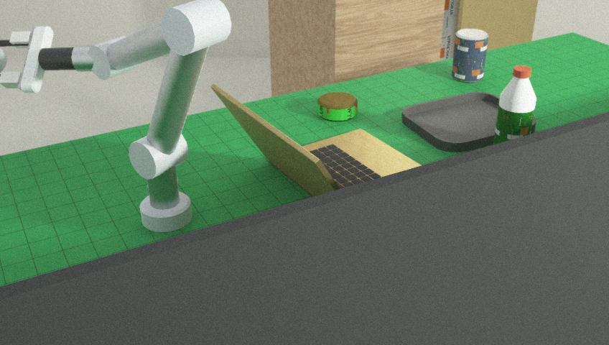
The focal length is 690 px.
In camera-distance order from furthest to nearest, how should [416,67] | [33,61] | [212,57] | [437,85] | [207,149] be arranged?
[212,57] → [416,67] → [437,85] → [207,149] → [33,61]

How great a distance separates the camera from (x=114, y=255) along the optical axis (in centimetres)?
68.8

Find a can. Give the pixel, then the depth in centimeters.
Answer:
(470, 55), 158.6 centimeters

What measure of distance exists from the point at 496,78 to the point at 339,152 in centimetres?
55.2

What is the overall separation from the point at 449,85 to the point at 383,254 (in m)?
0.851

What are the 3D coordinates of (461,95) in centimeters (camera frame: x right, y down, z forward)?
(34.2, -16.7, 150.7)

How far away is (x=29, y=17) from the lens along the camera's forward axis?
389.1cm

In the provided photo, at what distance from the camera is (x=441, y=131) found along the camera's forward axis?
139.3 cm

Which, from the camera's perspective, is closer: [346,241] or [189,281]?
[189,281]

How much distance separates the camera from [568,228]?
1.015 m

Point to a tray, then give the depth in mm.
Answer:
(456,121), 1436 mm

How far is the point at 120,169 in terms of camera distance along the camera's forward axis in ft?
4.183

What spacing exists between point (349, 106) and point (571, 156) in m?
0.571

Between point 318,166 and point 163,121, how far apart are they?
0.238 metres

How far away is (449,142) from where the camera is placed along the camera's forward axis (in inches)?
51.77

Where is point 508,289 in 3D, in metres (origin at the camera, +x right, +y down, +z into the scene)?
(0.298, 0.170, 1.011)

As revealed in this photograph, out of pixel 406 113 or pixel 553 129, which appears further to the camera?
pixel 406 113

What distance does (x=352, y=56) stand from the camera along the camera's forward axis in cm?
246.5

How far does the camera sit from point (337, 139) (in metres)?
1.350
